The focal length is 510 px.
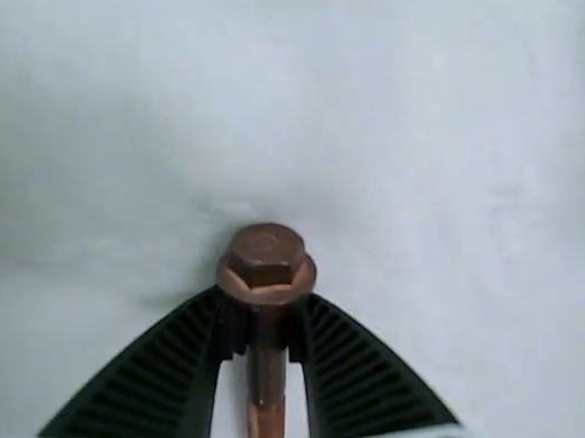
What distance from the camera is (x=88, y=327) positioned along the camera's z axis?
14.3 centimetres

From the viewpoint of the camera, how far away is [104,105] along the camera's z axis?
0.116 m

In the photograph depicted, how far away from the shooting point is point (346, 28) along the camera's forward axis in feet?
0.376

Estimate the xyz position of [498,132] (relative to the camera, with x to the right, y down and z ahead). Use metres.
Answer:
(0.052, -0.022, 0.129)

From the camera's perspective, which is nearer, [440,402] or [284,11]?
[440,402]

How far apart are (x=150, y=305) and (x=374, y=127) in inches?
3.06

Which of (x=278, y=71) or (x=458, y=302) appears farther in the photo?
(x=458, y=302)

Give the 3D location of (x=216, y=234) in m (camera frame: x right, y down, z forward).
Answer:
(-0.020, 0.004, 0.134)

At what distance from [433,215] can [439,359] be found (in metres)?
0.051

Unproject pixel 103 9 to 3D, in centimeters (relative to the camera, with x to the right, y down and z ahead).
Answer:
(-4.0, -4.4, 10.8)

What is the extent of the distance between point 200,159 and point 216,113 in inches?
0.47

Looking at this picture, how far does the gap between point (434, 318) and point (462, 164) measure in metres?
0.049

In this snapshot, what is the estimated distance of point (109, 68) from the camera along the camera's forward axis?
0.371 feet

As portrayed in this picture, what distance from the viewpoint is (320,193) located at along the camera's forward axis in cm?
13.2

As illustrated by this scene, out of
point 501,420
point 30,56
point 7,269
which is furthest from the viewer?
point 501,420

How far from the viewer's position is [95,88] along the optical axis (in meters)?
0.115

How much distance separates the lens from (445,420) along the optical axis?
87 millimetres

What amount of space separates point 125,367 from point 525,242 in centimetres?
11.0

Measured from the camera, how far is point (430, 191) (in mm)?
134

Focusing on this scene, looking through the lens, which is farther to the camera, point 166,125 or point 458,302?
point 458,302

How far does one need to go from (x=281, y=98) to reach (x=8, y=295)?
0.090m

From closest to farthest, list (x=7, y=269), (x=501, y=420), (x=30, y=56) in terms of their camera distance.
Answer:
1. (x=30, y=56)
2. (x=7, y=269)
3. (x=501, y=420)

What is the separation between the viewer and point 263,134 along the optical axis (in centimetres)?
12.3
